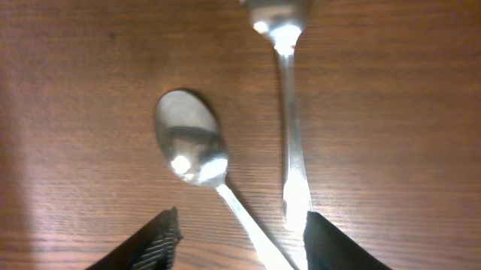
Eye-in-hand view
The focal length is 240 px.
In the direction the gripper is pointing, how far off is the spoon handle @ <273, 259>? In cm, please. 6 cm
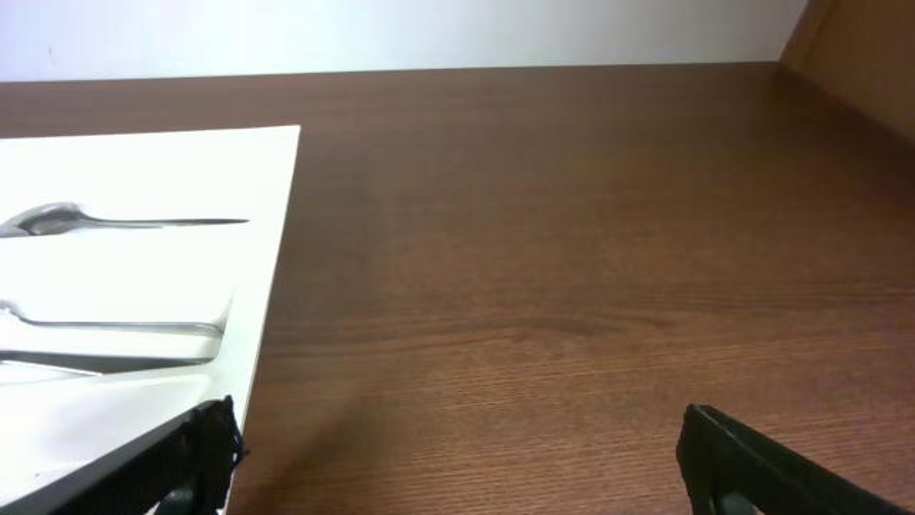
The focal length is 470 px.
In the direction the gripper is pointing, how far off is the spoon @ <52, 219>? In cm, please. 25 cm
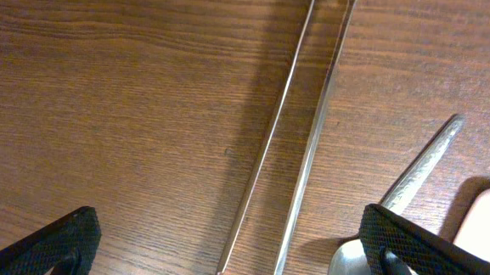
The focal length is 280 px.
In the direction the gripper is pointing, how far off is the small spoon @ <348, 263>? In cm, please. 5 cm
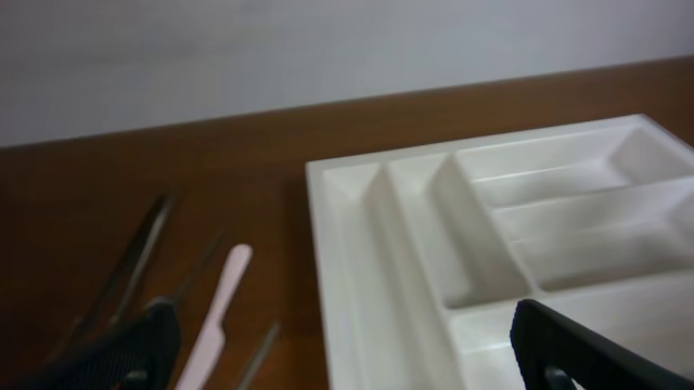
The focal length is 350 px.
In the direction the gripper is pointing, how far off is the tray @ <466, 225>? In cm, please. 27 cm
